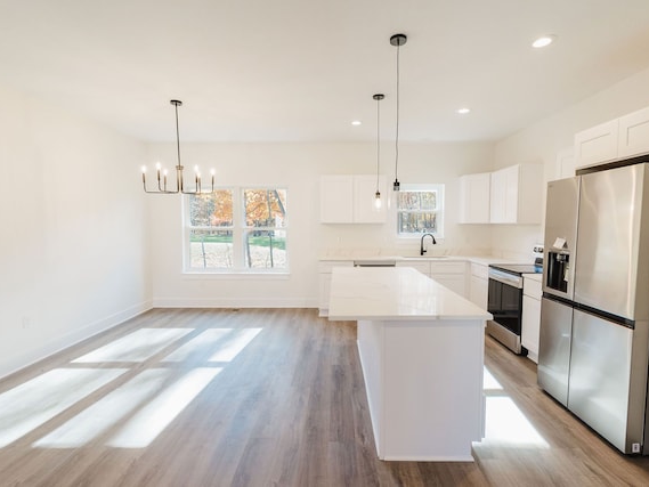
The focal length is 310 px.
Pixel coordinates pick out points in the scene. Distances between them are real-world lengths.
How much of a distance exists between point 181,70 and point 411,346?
9.52 feet

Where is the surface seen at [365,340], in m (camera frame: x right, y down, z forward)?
(0.38, 0.89, 2.87)

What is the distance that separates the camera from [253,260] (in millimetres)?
5489

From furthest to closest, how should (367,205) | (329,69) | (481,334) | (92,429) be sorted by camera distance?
(367,205), (329,69), (92,429), (481,334)

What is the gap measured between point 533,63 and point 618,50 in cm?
56

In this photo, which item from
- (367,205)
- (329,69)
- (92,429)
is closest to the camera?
(92,429)

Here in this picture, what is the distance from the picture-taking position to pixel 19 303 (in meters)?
3.21

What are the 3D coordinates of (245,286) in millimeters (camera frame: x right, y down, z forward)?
(-1328, 736, 5383)

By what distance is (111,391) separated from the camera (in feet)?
8.93

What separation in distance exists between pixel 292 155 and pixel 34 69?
3.15 metres

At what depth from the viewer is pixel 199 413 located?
2.41 m

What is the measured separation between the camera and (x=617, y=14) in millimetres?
1919

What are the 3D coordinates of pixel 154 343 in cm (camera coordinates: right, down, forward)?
(-200, 119, 379)

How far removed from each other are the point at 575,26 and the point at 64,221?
16.8 feet

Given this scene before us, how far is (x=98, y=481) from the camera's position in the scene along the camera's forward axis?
1.79 meters

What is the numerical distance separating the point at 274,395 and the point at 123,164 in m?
4.10

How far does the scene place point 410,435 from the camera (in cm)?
190

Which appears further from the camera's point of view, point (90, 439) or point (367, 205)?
point (367, 205)

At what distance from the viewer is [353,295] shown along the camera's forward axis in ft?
7.33

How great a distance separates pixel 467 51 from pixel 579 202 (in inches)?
55.2

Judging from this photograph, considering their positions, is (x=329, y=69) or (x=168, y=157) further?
(x=168, y=157)

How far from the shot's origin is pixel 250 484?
1.74m

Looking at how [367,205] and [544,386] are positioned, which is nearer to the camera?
[544,386]
